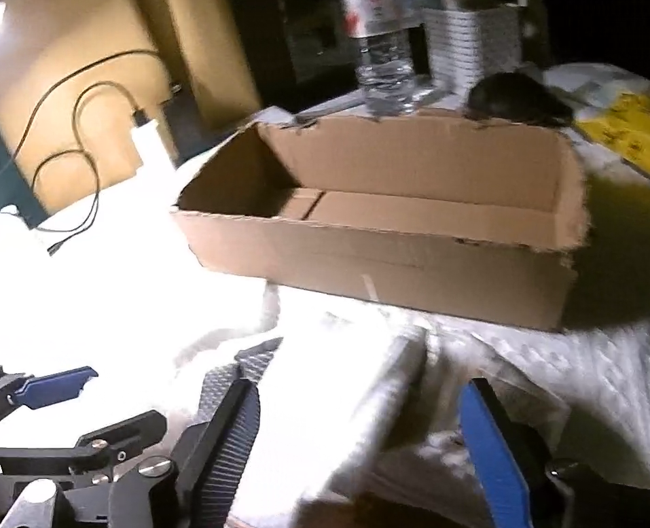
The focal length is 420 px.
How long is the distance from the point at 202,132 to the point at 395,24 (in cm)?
24.2

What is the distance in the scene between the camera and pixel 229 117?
1.621 ft

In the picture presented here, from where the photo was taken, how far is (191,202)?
0.304m

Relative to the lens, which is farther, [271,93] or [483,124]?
[271,93]

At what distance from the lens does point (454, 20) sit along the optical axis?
1.398ft

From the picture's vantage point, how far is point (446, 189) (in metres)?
0.317

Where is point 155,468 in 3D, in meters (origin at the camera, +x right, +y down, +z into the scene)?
(-0.035, 0.040, 0.072)

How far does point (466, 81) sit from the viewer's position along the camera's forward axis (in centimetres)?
47.1

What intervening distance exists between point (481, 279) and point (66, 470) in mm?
217

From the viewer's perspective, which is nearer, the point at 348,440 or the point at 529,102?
the point at 348,440

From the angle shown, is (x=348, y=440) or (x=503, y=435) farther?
(x=348, y=440)

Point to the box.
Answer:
[386,231]

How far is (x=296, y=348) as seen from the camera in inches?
7.33

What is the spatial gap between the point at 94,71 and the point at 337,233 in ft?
1.187

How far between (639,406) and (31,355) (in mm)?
446

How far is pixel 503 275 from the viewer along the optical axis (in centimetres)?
19.6

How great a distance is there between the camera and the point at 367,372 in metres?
0.162

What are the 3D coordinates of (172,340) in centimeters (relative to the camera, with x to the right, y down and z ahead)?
(-10.5, 5.1, 27.2)
